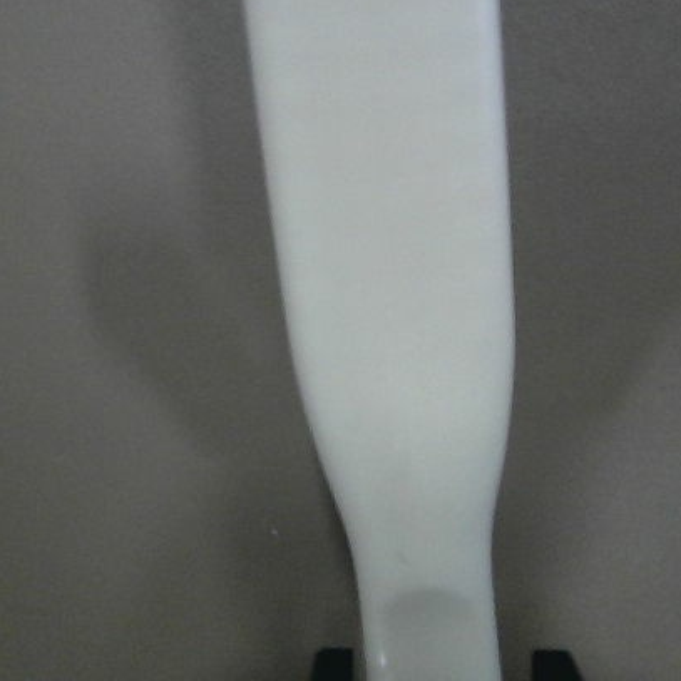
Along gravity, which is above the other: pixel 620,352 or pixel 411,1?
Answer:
Pixel 411,1.
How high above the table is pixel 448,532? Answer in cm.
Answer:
2.9 cm.
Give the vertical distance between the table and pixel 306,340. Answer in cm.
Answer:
3.0 cm.
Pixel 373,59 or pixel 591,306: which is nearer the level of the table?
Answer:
Pixel 591,306.
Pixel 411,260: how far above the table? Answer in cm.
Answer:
3.3 cm.
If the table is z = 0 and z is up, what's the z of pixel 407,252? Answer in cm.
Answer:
3.3 cm.
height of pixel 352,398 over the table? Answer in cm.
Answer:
3.2 cm.
